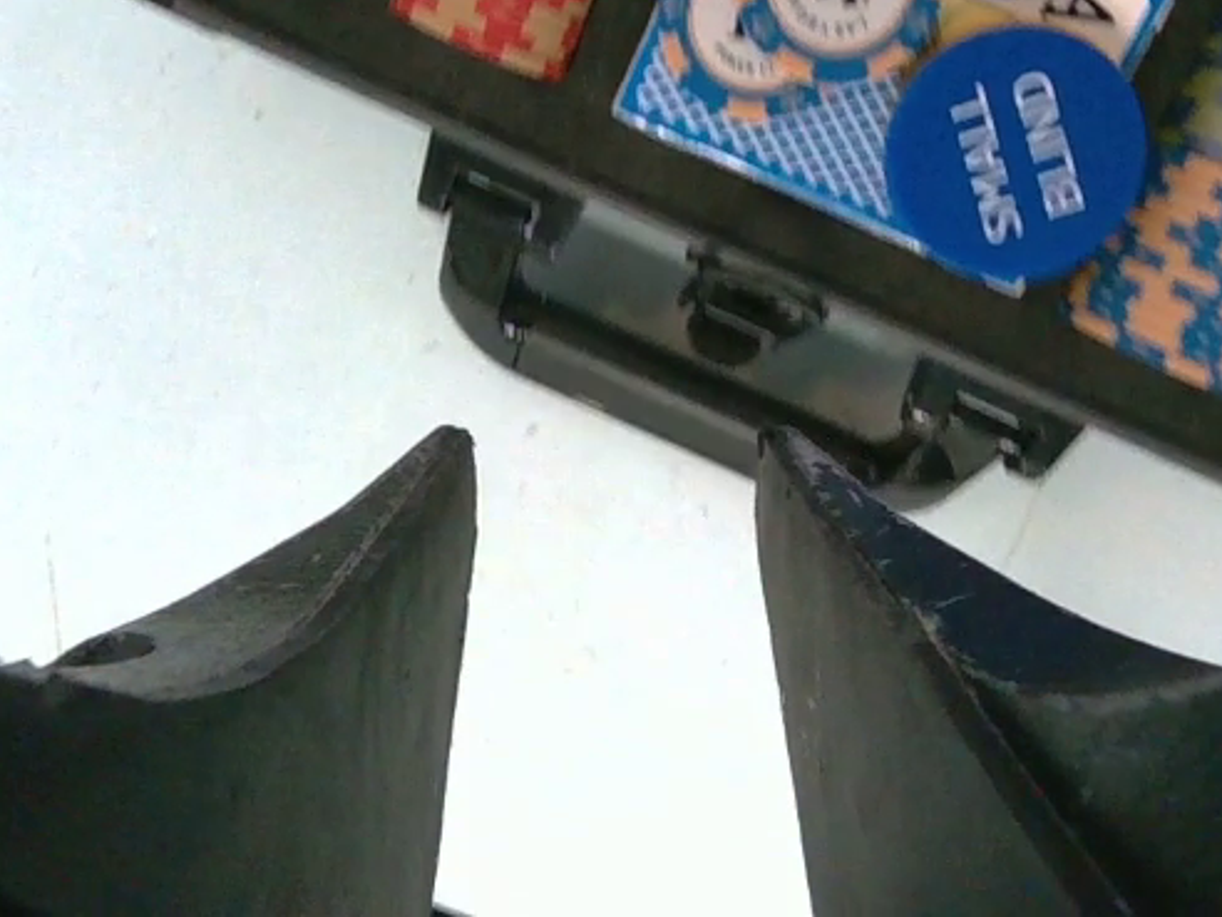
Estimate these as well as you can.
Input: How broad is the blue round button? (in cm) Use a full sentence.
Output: The physical width of the blue round button comes out to 4.9 centimeters.
